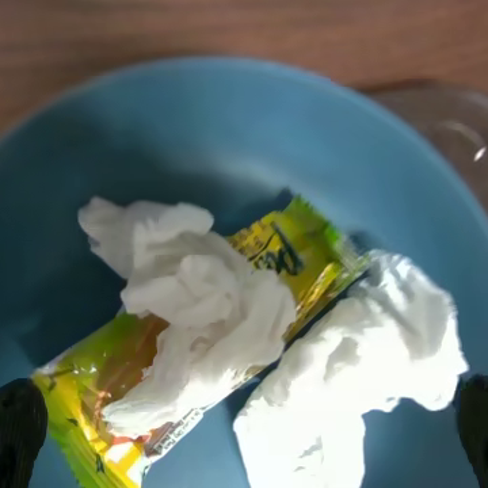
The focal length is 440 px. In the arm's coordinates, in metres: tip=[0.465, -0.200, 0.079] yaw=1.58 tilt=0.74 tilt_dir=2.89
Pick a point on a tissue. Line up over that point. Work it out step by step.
Tissue: at (190, 293)
Spot straight below the gripper: (208, 386)
Error right in the picture: about -0.008 m
Error up in the picture: about 0.028 m
Picture right, in the arm's axes = (cos(yaw), sin(yaw)) = (cos(1.58), sin(1.58)) = (-0.009, 1.000)
Picture up, in the arm's axes = (-sin(yaw), cos(yaw)) = (-1.000, -0.009)
Move = error right * picture right + error up * picture up = -0.008 * (-0.009, 1.000) + 0.028 * (-1.000, -0.009) = (-0.028, -0.008) m
Target = tip + move = (0.465, -0.200) + (-0.028, -0.008) = (0.437, -0.208) m
Distance to move = sqrt((-0.028)^2 + (-0.008)^2) = 0.029 m
Lined up already (within 0.02 m)? 0.029 >= 0.02, so no
